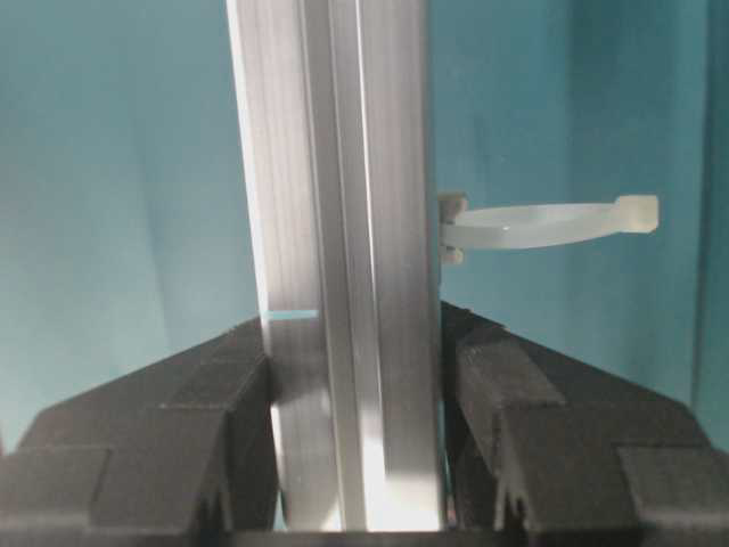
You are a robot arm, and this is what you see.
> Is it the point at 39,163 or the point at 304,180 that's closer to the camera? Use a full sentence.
For the point at 39,163 versus the point at 304,180, closer to the camera is the point at 304,180.
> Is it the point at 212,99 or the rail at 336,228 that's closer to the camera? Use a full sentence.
For the point at 212,99 versus the rail at 336,228, closer to the camera is the rail at 336,228.
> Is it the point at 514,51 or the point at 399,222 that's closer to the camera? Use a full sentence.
For the point at 514,51 versus the point at 399,222, closer to the camera is the point at 399,222.
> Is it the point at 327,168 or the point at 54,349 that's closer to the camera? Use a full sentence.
For the point at 327,168 versus the point at 54,349, closer to the camera is the point at 327,168.
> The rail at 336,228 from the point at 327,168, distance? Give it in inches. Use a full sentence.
The distance separating the rail at 336,228 and the point at 327,168 is roughly 0.4 inches.
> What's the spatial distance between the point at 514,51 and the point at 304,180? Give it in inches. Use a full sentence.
The distance from the point at 514,51 to the point at 304,180 is 12.5 inches.
